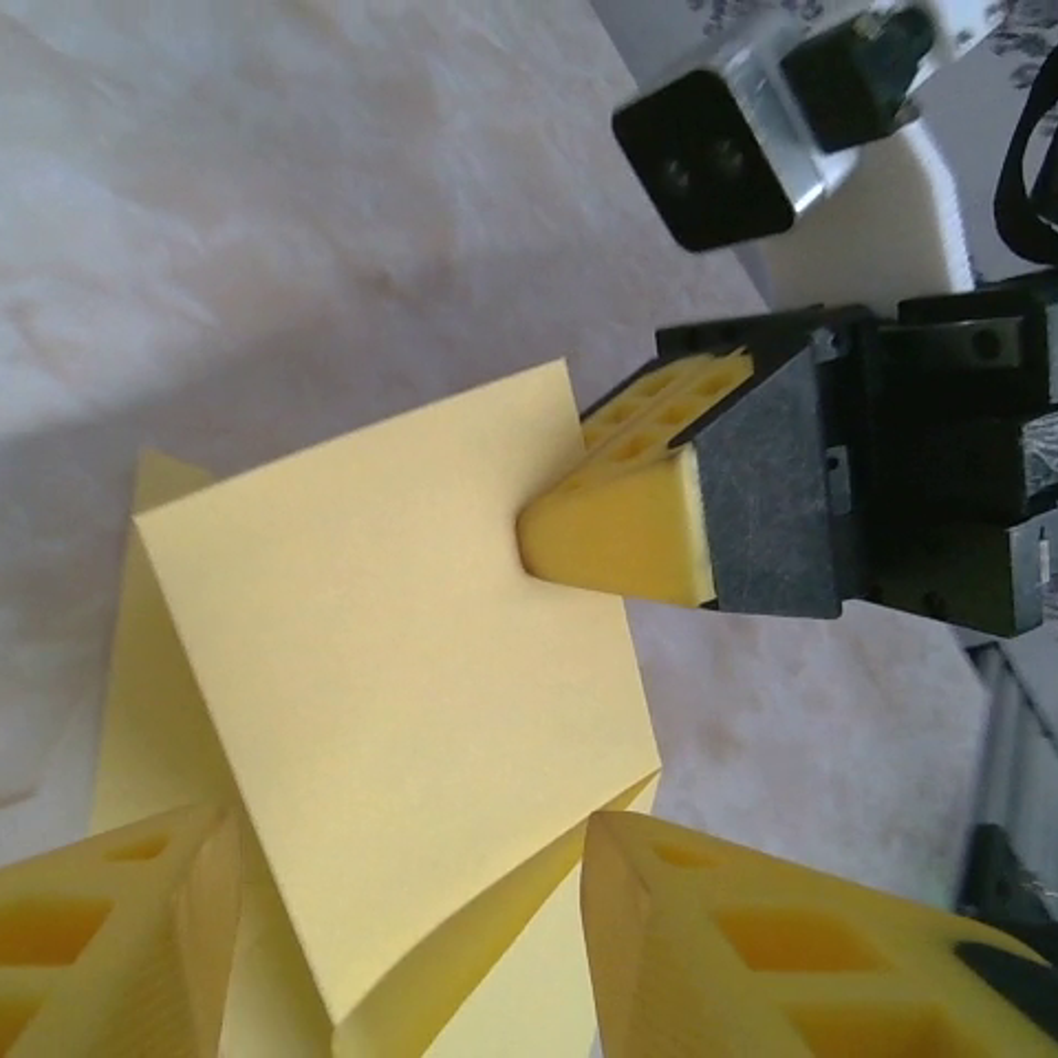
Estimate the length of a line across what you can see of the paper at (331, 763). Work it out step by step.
Real size ≈ 12.2 cm
Endpoints: (95, 820), (640, 689)
Size in pixels = √((640 - 95)² + (820 - 689)²) = 561 px
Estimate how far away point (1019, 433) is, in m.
0.161
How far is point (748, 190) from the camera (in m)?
0.186
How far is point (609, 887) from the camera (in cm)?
8.4
